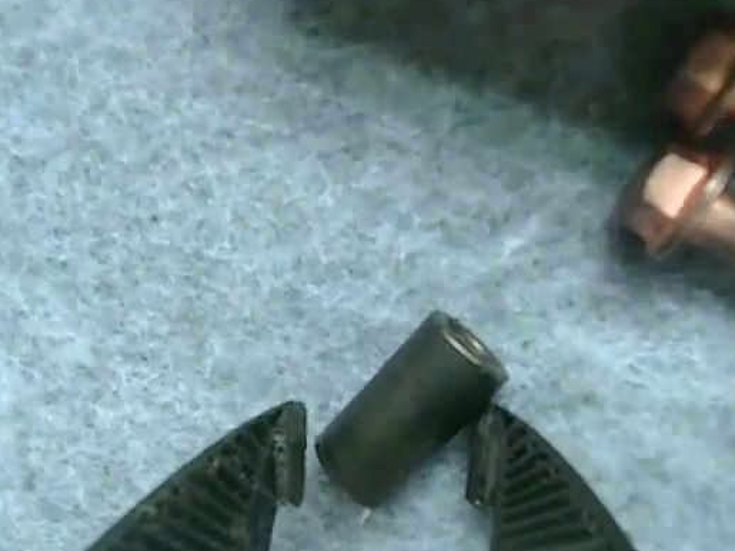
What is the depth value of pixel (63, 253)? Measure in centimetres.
14.3 cm.
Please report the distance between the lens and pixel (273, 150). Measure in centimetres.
12.9 cm.
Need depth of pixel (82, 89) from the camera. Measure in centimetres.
13.9 cm.
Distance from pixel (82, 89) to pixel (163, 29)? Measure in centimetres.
2.3 cm.
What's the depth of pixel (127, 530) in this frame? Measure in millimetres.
86 mm.
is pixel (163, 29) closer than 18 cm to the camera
Yes.
